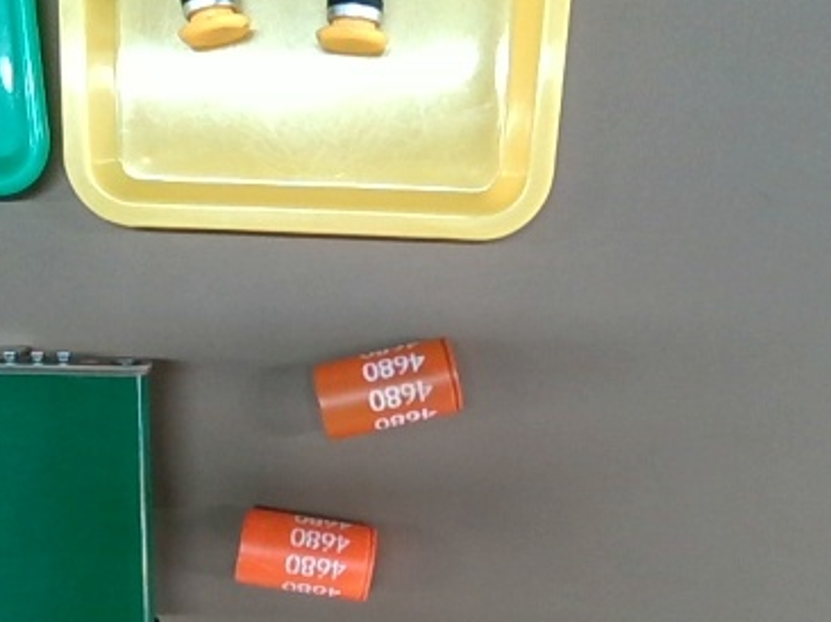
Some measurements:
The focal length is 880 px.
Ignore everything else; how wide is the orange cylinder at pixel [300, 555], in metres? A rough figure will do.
To grasp the orange cylinder at pixel [300, 555], the gripper must open about 0.05m.
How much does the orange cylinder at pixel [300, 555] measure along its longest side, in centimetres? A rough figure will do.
The real-world length of the orange cylinder at pixel [300, 555] comes to approximately 8cm.
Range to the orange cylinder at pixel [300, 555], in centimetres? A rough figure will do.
The orange cylinder at pixel [300, 555] is at a depth of 52cm.
